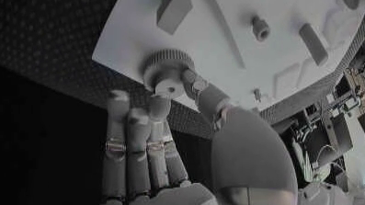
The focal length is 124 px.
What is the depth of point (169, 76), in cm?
11.8
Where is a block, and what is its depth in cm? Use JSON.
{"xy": [173, 5], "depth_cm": 5.9}
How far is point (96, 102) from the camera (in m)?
0.158
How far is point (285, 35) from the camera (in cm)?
10.0
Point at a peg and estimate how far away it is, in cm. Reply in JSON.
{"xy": [261, 28], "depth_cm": 7.7}
